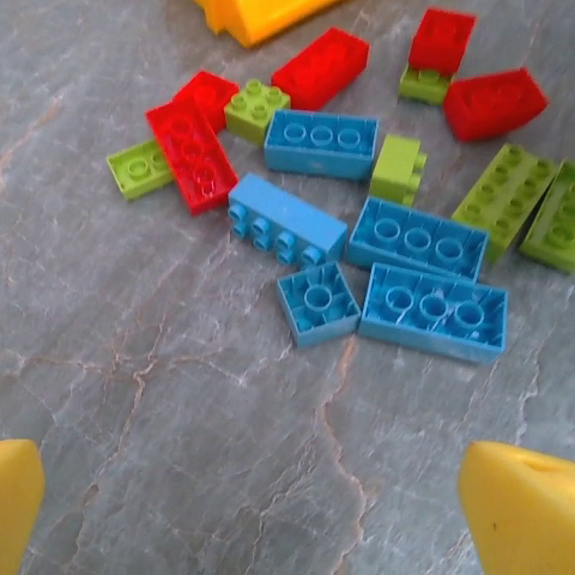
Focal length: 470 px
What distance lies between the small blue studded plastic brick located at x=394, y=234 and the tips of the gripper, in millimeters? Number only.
184
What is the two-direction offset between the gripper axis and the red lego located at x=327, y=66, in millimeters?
right: 50 / up: 69
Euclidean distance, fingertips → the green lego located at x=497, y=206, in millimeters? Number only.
220
